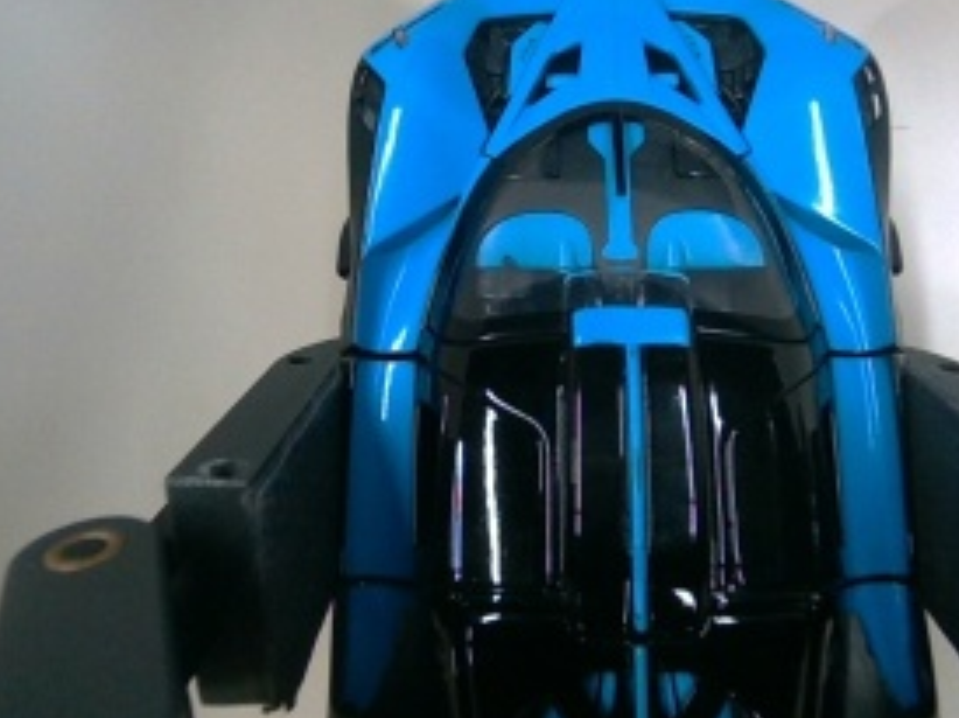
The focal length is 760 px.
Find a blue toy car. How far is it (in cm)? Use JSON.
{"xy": [628, 583], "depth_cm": 6.8}
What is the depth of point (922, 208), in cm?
16.7
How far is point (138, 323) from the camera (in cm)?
19.9
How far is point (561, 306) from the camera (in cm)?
7.5
